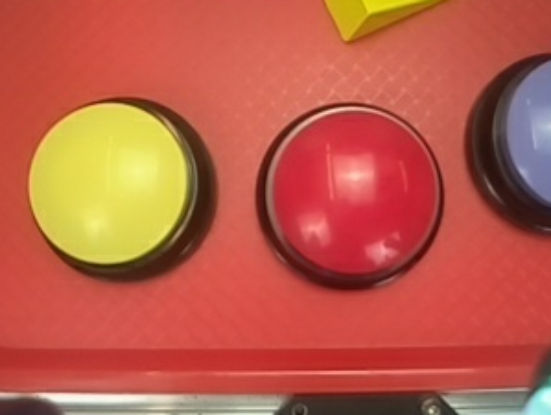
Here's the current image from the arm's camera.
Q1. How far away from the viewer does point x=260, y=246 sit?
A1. It's about 11.5 inches away.

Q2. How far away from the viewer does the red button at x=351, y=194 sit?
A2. It's about 10.2 inches away.

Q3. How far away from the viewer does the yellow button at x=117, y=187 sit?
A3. It's about 10.3 inches away.

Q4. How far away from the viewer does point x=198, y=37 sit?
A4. It's about 12.0 inches away.

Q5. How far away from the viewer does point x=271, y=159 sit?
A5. It's about 10.7 inches away.

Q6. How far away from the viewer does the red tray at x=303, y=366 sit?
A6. It's about 10.8 inches away.

